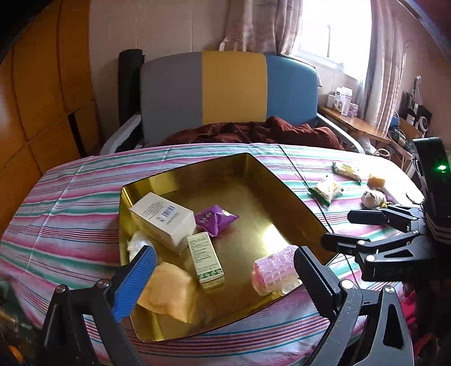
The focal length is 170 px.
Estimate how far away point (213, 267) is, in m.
0.20
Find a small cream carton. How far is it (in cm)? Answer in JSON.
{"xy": [166, 221], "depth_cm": 23.0}
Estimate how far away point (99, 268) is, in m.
0.22
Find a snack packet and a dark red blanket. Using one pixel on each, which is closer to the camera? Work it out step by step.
Snack packet: at (213, 219), depth ≈ 26.2 cm
Dark red blanket: at (274, 130), depth ≈ 78.2 cm
Compare the depths: 26.2 < 78.2
Closer: snack packet
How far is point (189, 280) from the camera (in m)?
0.19
